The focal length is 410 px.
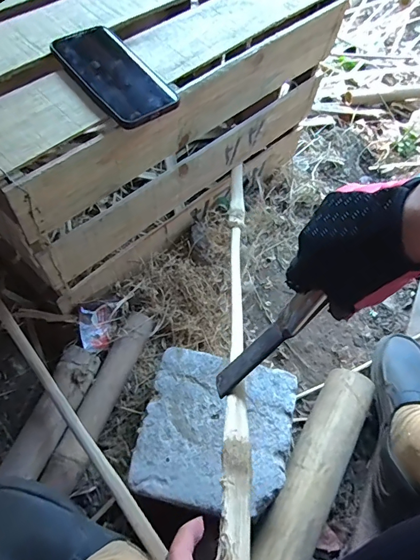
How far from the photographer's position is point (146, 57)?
0.500 m

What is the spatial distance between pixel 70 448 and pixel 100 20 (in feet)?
1.864

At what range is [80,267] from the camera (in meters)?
0.608

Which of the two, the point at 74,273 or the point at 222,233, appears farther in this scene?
the point at 222,233

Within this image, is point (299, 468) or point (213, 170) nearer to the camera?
point (299, 468)

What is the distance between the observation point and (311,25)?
0.604m

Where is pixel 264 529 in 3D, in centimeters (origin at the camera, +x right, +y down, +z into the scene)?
(6.8, 31.2, 50.9)

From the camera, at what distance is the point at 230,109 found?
23.27 inches

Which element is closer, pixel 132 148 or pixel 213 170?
pixel 132 148

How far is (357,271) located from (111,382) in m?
0.430

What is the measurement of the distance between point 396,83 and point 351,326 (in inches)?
30.68

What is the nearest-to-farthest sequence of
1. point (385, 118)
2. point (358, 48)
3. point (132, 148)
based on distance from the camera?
point (132, 148)
point (385, 118)
point (358, 48)

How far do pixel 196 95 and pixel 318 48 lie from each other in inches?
11.24

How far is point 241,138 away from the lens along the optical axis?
0.677 metres

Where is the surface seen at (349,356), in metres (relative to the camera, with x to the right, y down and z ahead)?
(0.243, 0.133, 0.709)

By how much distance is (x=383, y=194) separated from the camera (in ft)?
0.979

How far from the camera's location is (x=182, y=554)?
0.874ft

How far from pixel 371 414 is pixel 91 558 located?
442 millimetres

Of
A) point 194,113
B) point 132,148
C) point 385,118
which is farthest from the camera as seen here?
point 385,118

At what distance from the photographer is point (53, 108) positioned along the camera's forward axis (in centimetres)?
44.3

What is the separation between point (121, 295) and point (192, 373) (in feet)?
0.645

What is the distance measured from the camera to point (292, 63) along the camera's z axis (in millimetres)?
641

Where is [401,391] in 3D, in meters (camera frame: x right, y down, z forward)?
(0.273, 0.160, 0.584)
